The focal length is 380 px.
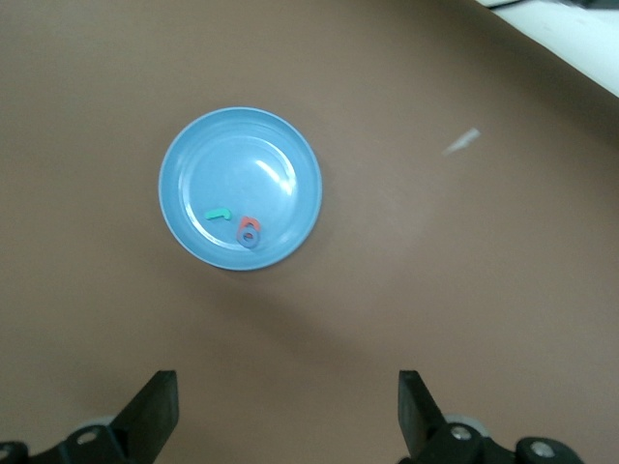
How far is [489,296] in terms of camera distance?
488 mm

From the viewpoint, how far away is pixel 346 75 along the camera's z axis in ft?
1.583

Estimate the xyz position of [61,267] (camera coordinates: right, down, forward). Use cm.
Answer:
(-32.8, 4.1, 48.5)

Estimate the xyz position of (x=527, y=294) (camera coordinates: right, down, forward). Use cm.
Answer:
(28.2, 7.6, 48.8)

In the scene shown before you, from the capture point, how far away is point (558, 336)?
1.605 feet

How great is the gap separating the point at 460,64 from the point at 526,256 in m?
0.265

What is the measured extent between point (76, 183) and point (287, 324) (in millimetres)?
330

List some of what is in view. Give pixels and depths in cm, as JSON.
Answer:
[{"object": "blue plate", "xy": [189, 156], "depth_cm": 47.1}]

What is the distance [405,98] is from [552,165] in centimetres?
21.2

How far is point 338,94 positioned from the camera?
1.585 ft

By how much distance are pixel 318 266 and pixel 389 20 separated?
0.331 meters

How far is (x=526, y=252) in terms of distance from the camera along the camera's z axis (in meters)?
0.487

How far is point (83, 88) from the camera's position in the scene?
481mm

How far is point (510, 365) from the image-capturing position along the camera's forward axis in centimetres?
48.9

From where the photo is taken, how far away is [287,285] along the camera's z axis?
48.6 cm
